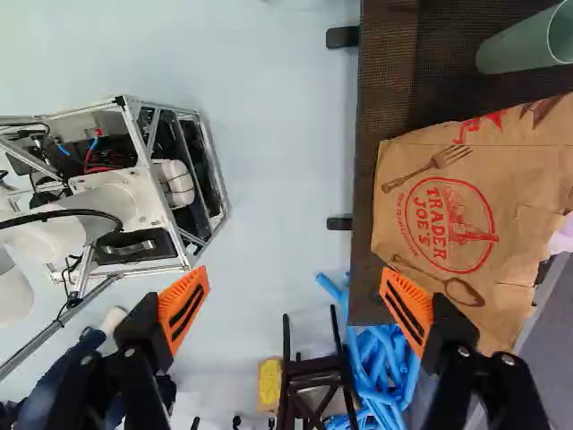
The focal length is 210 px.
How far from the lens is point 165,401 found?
1734mm

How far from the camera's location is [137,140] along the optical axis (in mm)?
570

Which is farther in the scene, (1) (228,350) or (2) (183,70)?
(1) (228,350)

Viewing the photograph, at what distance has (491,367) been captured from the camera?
0.325ft

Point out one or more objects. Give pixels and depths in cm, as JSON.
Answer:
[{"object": "bag", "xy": [448, 225], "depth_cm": 38.8}]

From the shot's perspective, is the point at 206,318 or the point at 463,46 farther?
the point at 206,318

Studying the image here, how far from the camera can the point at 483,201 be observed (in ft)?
1.031

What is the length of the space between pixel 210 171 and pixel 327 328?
138.0 centimetres

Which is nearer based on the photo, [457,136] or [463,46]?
[457,136]

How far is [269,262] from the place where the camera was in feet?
4.603

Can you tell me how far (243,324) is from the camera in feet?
5.328

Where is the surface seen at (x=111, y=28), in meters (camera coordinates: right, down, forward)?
(-0.802, -0.854, 0.893)

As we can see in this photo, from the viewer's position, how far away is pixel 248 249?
1361 mm

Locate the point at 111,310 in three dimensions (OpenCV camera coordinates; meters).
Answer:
(-1.342, 0.639, 1.544)

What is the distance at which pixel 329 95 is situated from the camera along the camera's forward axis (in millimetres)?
1018

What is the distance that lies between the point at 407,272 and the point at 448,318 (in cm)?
40.2

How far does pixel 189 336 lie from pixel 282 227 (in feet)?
3.982

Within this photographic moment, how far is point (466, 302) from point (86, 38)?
1.660m
